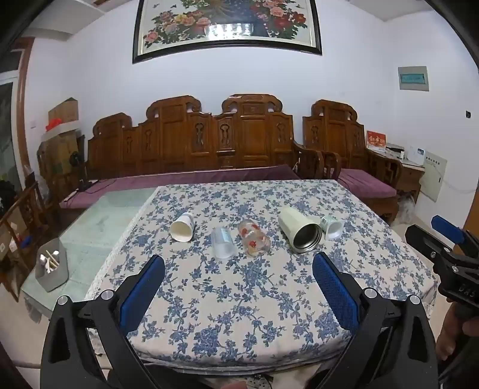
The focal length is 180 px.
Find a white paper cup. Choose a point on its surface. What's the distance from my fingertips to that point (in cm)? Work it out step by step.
Where the fingertips would meet: at (238, 251), depth: about 13.1 cm
White paper cup: at (182, 227), depth: about 51.0 cm
Ahead = object depth - fingertip depth = 51.0 - 13.1 = 37.9 cm
Right of the fingertips: about -16.4 cm
Down from the fingertips: about 3.5 cm
Distance = sqrt(ahead^2 + right^2 + down^2) = sqrt(37.9^2 + (-16.4)^2 + 3.5^2) = 41.4 cm
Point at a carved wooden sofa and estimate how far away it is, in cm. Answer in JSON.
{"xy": [215, 143], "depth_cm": 149.7}
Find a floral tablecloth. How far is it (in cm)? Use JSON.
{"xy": [239, 299], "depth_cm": 34.8}
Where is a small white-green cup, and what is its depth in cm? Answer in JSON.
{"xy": [332, 227], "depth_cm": 49.8}
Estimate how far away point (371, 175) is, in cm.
140.5
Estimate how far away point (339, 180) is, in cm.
116.4
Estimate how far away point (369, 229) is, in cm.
53.1
